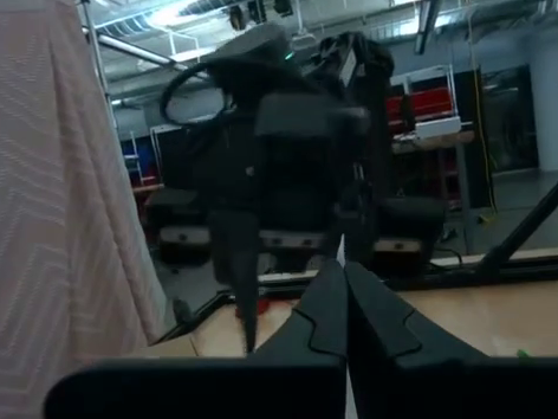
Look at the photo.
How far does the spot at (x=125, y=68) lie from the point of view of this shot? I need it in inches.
202.4
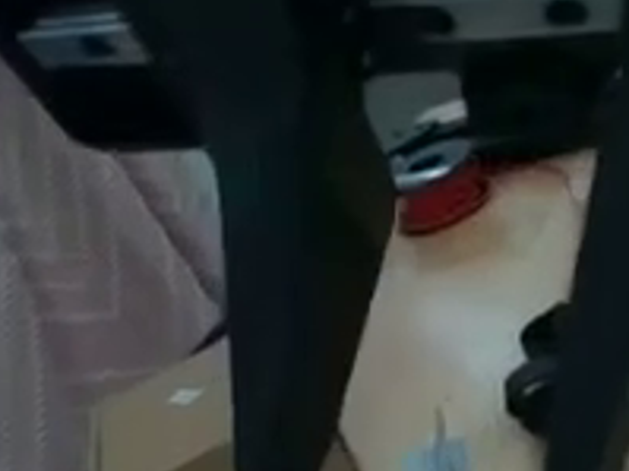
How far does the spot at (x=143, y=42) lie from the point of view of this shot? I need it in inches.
6.1
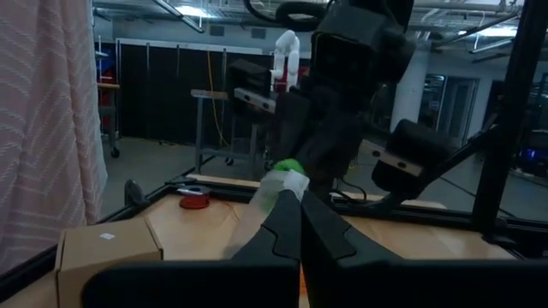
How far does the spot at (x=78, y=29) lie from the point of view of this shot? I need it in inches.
43.5
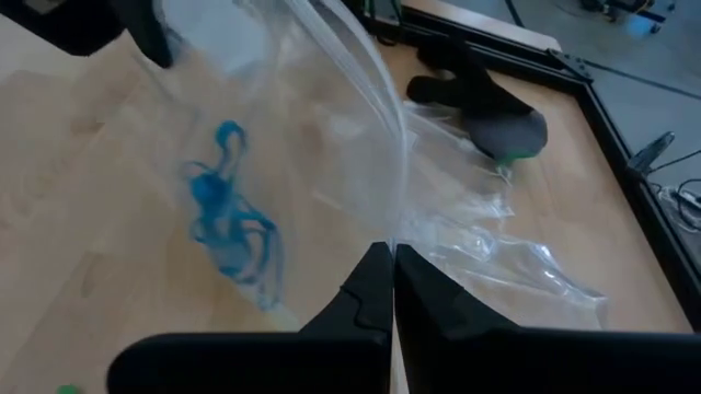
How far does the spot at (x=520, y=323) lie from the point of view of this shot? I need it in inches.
10.5
